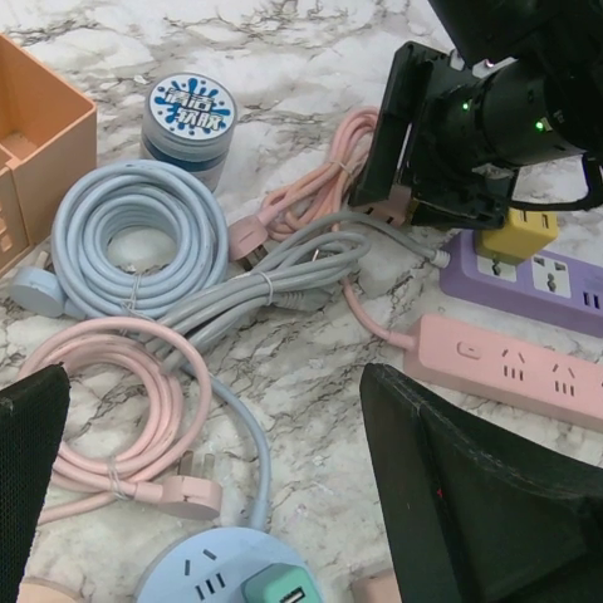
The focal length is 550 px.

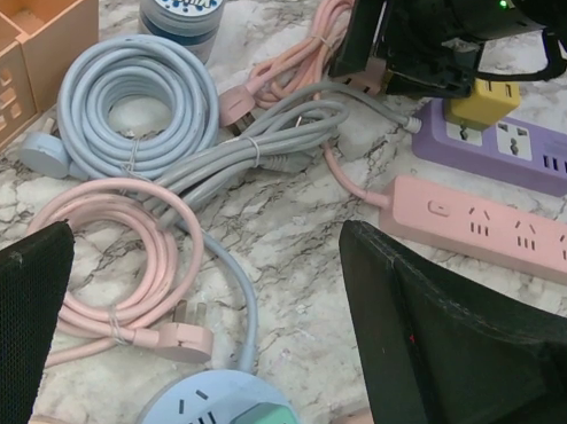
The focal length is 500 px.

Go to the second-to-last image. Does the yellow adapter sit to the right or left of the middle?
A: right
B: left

A

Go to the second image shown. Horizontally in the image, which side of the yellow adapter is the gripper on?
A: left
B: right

A

